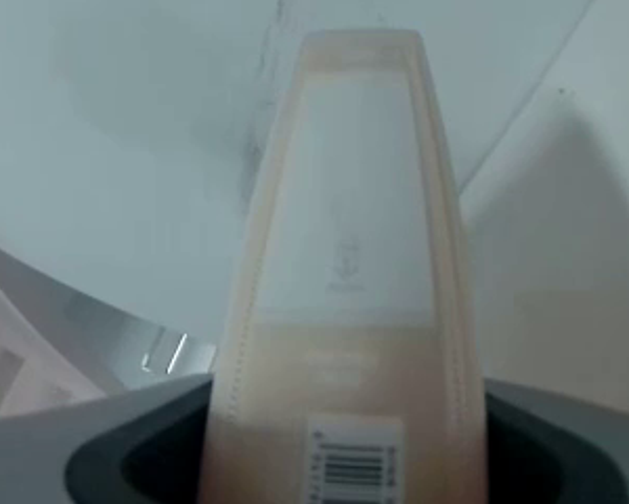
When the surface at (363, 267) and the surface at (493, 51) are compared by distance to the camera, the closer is the surface at (363, 267).
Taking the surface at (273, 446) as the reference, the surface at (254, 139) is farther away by 34.1cm.
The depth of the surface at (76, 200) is 62.1cm.
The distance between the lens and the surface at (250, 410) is 8.4cm.
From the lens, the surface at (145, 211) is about 59.1cm away.
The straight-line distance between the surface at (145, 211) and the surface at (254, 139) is 31.5cm.
